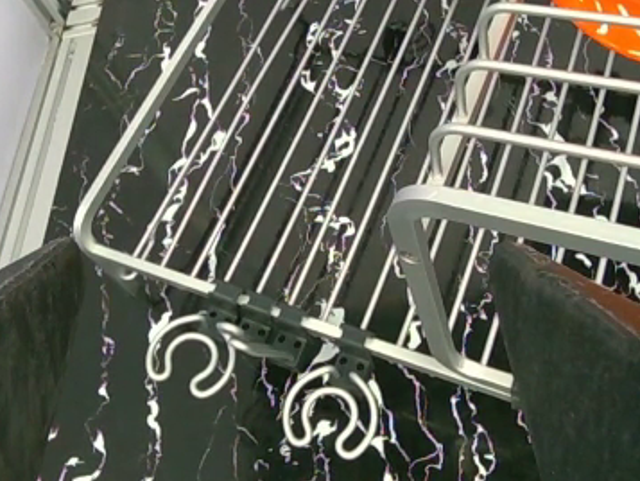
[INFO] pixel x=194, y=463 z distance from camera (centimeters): 44.3
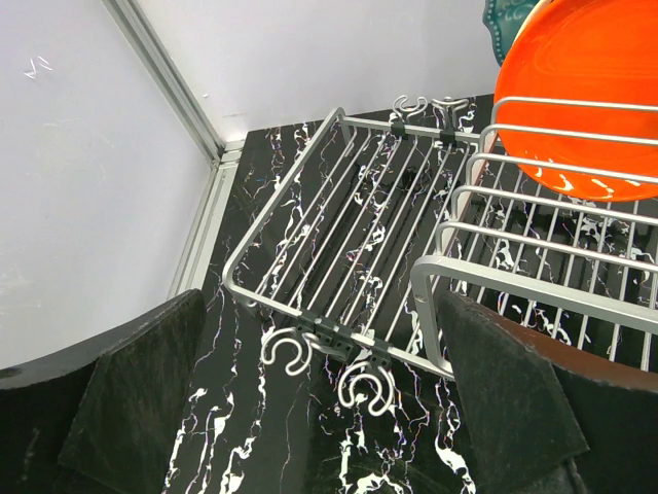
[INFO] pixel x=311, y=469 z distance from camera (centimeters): 39.1
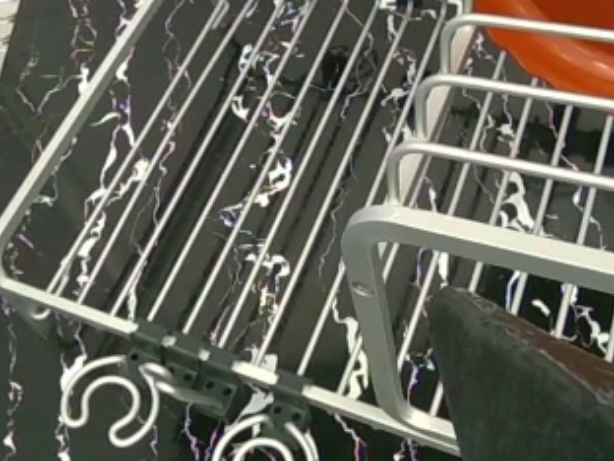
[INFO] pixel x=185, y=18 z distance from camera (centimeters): 64.0
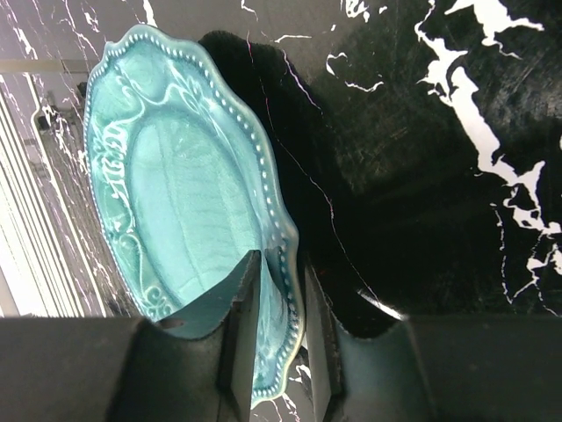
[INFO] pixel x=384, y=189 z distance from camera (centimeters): 11.7
